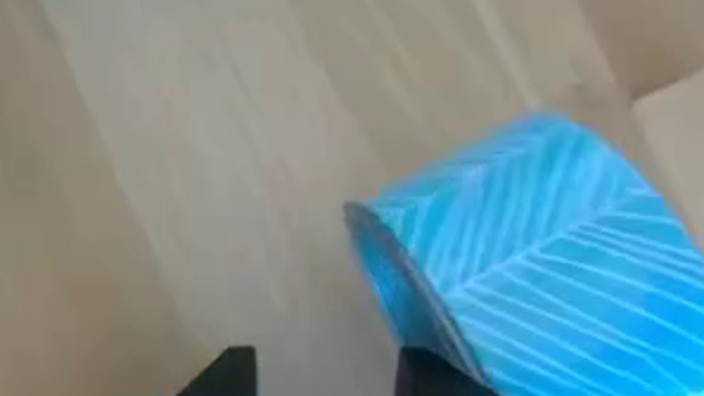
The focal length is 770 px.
the blue-striped can at x=565, y=302 camera depth = 98 mm
proximity winner pixel x=674, y=299 vs pixel x=69, y=110 = Pixel x=674, y=299
depth at pixel x=129, y=202 = 162 mm
pixel x=105, y=328 depth estimate = 159 mm
camera range to pixel x=477, y=212 = 103 mm
